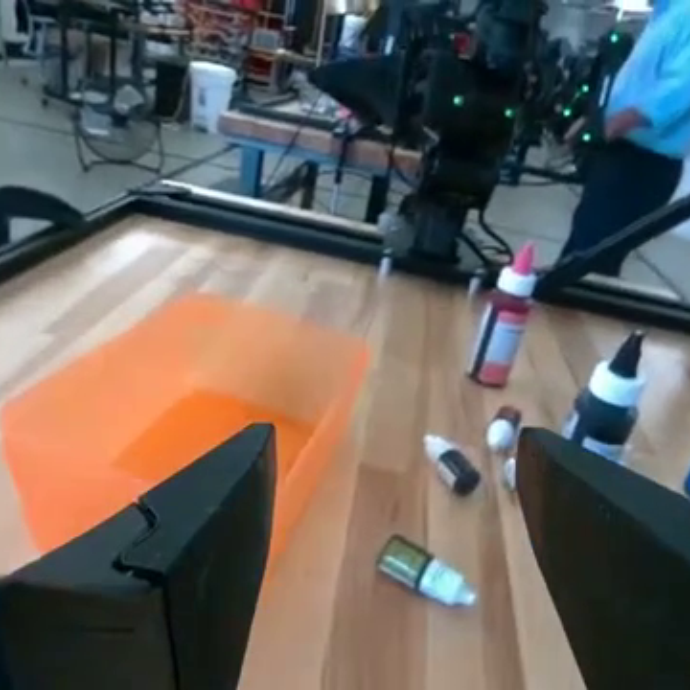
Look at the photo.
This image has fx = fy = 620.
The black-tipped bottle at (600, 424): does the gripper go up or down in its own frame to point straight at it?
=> Down.
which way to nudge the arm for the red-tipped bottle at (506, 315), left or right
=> Right.
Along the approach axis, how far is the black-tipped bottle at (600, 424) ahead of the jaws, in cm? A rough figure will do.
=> 22 centimeters.
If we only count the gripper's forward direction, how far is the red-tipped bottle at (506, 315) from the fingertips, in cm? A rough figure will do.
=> 38 centimeters.
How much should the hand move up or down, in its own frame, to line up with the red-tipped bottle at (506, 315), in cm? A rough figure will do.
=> Down by 9 centimeters.
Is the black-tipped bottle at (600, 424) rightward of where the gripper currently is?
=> Yes.
